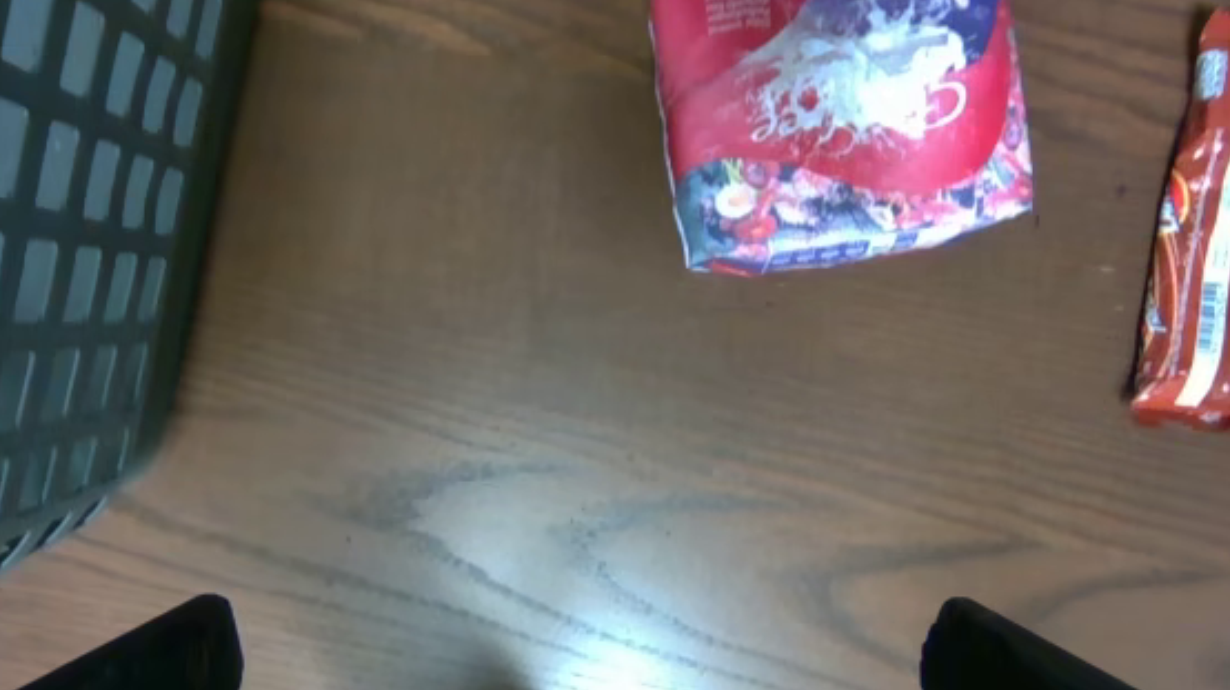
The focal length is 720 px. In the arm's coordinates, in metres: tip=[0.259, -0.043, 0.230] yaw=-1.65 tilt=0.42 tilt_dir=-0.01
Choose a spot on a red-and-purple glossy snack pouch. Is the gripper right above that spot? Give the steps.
Red-and-purple glossy snack pouch: pixel (844, 96)
Spot straight below the gripper: (590, 438)
Gap right in the image ≈ 0.093 m
Gap up in the image ≈ 0.134 m
Image right, in the arm's axes = (cos(yaw), sin(yaw)) = (cos(-1.65), sin(-1.65)) = (-0.079, -0.997)
Image up, in the arm's axes = (-sin(yaw), cos(yaw)) = (0.997, -0.079)
Move = gap right × image right + gap up × image up = 0.093 × (-0.079, -0.997) + 0.134 × (0.997, -0.079) = (0.126, -0.103) m
Goal = tip + move = (0.259, -0.043) + (0.126, -0.103) = (0.385, -0.146) m
Distance to move = √(0.126² + (-0.103)²) = 0.163 m
Lined up (within 0.02 m)? 0.163 ≥ 0.02, so no
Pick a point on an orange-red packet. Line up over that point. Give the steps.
Orange-red packet: pixel (1204, 373)
Spot straight below the gripper: (590, 438)
Gap right in the image ≈ 0.268 m
Gap up in the image ≈ 0.032 m
Image right, in the arm's axes = (cos(yaw), sin(yaw)) = (cos(-1.65), sin(-1.65)) = (-0.079, -0.997)
Image up, in the arm's axes = (-sin(yaw), cos(yaw)) = (0.997, -0.079)
Move = gap right × image right + gap up × image up = 0.268 × (-0.079, -0.997) + 0.032 × (0.997, -0.079) = (0.011, -0.270) m
Goal = tip + move = (0.259, -0.043) + (0.011, -0.270) = (0.270, -0.313) m
Distance to move = √(0.011² + (-0.270)²) = 0.270 m
Lined up already (within 0.02 m)? 0.270 ≥ 0.02, so no
